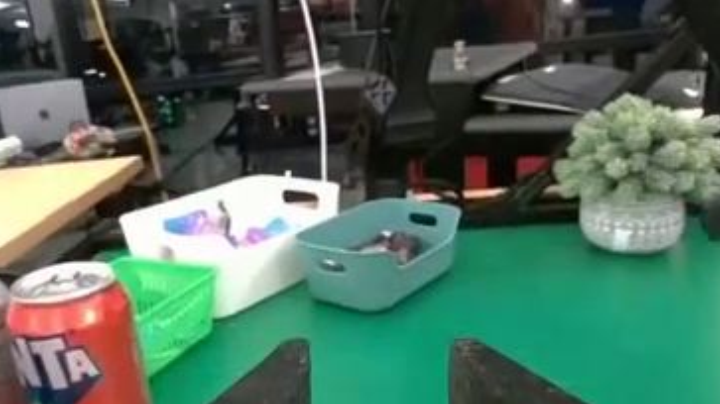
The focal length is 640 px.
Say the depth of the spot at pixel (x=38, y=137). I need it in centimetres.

I'd say 219.1 centimetres.

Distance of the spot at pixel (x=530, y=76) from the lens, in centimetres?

Roughly 121.7 centimetres from the viewpoint.

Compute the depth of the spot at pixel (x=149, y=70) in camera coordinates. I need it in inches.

Looks like 132.2 inches.

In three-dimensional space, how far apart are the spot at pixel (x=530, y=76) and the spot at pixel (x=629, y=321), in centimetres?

Somewhere around 78.7 centimetres.

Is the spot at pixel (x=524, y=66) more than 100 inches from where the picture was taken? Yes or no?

No.

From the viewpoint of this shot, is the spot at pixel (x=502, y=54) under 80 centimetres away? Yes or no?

No.

